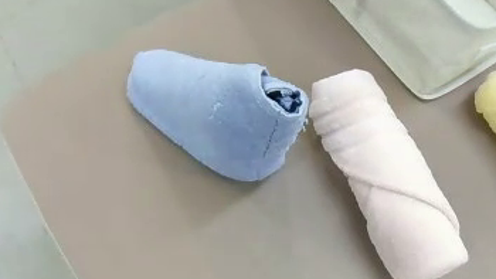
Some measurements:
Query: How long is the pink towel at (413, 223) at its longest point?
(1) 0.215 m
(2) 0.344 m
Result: (1) 0.215 m
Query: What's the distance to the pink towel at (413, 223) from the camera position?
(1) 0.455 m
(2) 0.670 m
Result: (1) 0.455 m
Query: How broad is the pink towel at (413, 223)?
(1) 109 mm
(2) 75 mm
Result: (2) 75 mm
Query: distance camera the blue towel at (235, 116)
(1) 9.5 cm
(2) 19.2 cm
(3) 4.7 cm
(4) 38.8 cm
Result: (4) 38.8 cm
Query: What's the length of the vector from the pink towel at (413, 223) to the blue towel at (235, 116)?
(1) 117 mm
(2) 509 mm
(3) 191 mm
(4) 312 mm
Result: (3) 191 mm
